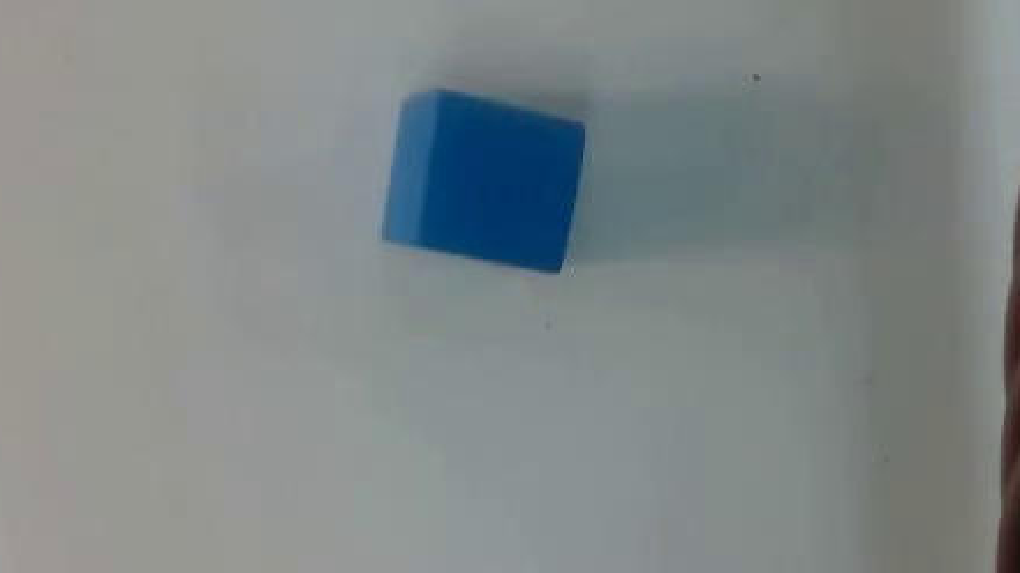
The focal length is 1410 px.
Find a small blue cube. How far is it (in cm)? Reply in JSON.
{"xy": [486, 183], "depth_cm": 26.1}
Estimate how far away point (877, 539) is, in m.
0.333
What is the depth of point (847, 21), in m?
0.320
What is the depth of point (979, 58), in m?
0.333
